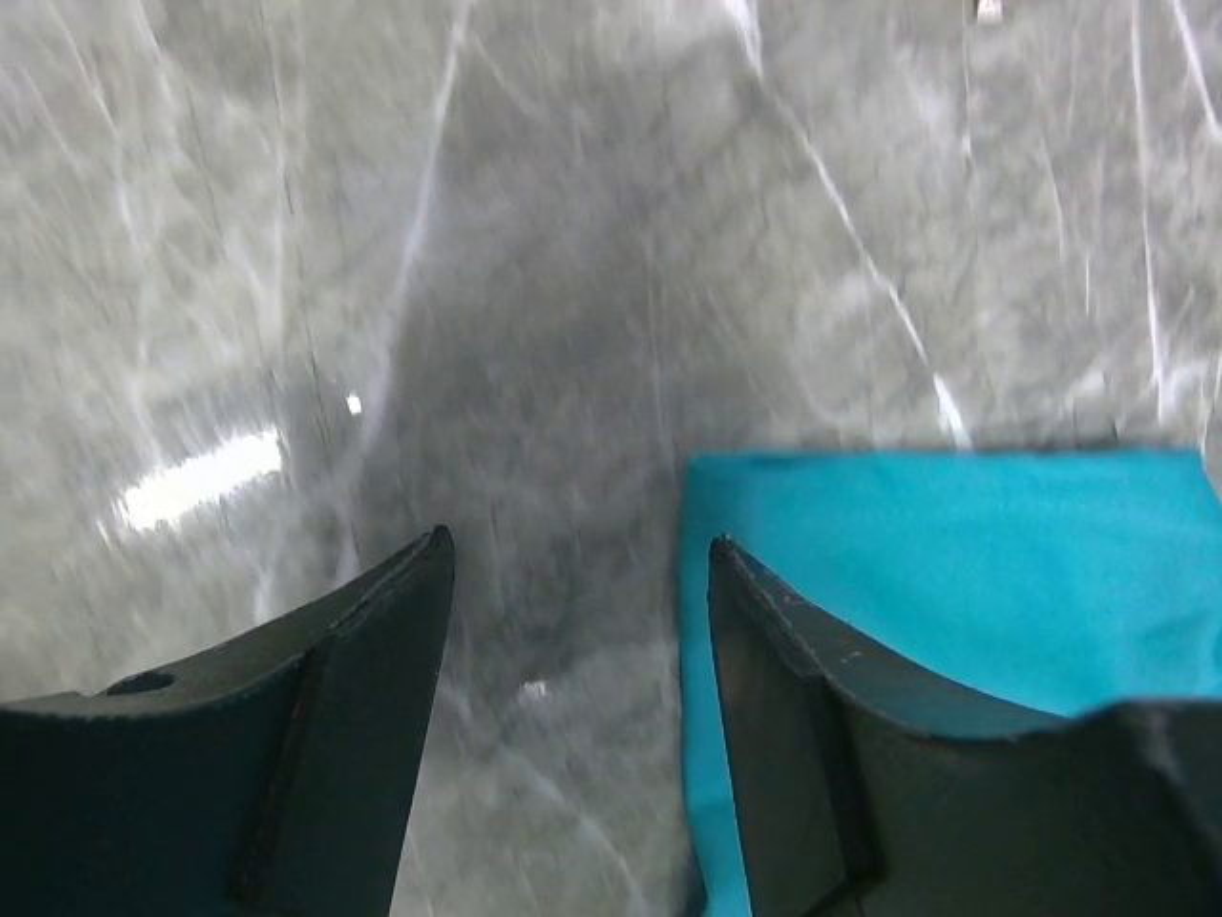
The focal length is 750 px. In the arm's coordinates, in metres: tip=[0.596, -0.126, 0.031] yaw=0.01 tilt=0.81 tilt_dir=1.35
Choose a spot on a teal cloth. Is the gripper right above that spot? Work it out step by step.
Teal cloth: pixel (1051, 581)
Going straight down, the gripper lands at: (569, 541)
Offset right in the picture ≈ 0.122 m
Offset up in the picture ≈ -0.015 m
Picture right, in the arm's axes = (cos(yaw), sin(yaw)) = (cos(0.01), sin(0.01)) = (1.000, 0.010)
Picture up, in the arm's axes = (-sin(yaw), cos(yaw)) = (-0.010, 1.000)
Move = offset right * picture right + offset up * picture up = 0.122 * (1.000, 0.010) + (-0.015) * (-0.010, 1.000) = (0.122, -0.014) m
Goal = tip + move = (0.596, -0.126) + (0.122, -0.014) = (0.718, -0.140) m
Distance to move = sqrt(0.122^2 + (-0.014)^2) = 0.123 m
Lined up (within 0.02 m)? 0.123 >= 0.02, so no
